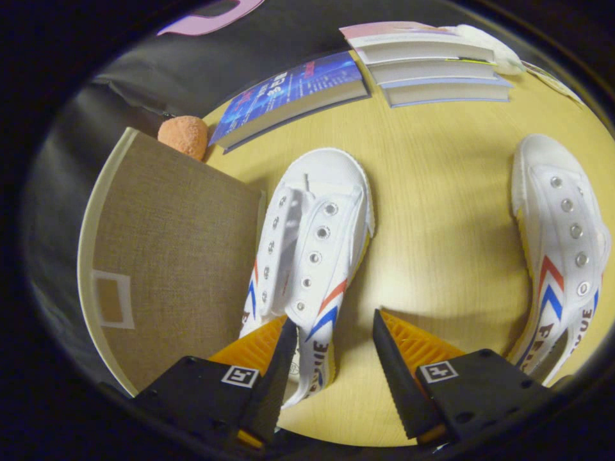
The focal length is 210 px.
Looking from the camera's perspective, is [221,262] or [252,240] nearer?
[221,262]

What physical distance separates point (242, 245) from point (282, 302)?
9.5 centimetres

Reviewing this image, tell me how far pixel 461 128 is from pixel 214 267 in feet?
0.914

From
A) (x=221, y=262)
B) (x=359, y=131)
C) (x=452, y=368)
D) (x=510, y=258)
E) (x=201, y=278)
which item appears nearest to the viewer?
(x=452, y=368)

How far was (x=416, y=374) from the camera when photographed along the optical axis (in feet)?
0.192

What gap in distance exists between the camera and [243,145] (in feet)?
1.017

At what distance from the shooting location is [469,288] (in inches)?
4.62

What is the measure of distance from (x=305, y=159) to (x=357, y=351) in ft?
0.660

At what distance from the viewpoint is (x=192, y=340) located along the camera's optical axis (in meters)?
0.131

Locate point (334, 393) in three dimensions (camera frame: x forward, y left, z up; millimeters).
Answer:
(153, -19, -194)

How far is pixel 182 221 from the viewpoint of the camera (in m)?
0.148

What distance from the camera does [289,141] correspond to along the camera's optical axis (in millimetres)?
252

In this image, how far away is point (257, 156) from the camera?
0.917ft

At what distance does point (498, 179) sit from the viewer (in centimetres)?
11.6

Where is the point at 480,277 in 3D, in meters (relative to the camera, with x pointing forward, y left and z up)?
(0.114, -0.128, -0.040)

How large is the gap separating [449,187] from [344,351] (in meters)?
0.190

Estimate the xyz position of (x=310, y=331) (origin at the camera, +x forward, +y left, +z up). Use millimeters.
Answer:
(119, 0, -74)

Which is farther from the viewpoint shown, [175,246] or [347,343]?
[347,343]

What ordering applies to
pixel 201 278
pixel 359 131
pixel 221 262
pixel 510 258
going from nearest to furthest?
pixel 510 258
pixel 201 278
pixel 221 262
pixel 359 131

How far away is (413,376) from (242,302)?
0.169m

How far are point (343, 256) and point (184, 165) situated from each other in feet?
0.512

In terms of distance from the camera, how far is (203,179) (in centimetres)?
17.1

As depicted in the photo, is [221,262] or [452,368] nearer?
[452,368]
